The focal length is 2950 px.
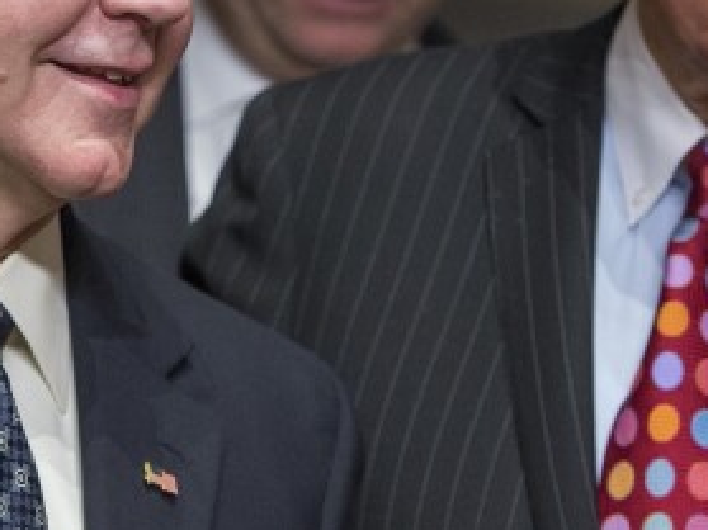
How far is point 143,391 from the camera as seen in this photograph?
2.26 m

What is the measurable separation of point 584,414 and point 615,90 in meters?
0.36

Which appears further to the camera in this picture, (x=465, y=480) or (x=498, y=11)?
(x=498, y=11)

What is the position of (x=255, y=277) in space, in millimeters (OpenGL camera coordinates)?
(-92, -12, -2746)

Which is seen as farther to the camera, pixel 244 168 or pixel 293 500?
pixel 244 168

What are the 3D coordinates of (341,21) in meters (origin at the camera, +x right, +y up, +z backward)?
(-0.01, 0.28, -3.34)

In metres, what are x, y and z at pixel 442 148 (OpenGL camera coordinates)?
(0.08, 0.11, -2.74)

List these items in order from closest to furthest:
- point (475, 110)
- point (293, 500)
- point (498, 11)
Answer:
1. point (293, 500)
2. point (475, 110)
3. point (498, 11)

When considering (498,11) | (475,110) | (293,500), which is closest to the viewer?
(293,500)

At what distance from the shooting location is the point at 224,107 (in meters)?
3.42

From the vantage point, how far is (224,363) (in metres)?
2.37

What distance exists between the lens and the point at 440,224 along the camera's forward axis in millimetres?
2686

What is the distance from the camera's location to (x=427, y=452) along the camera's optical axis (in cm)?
258

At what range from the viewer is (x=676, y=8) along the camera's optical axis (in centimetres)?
262

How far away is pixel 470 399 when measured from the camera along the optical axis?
2.58m

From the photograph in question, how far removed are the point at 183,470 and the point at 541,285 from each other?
1.60 feet

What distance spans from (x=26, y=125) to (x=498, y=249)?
0.64 meters

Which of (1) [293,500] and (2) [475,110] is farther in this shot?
(2) [475,110]

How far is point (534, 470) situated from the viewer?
2527mm

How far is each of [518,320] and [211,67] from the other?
3.16 ft

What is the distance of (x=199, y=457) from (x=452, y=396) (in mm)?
394

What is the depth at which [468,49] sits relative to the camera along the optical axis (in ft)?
9.36

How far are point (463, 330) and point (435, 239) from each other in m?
0.10
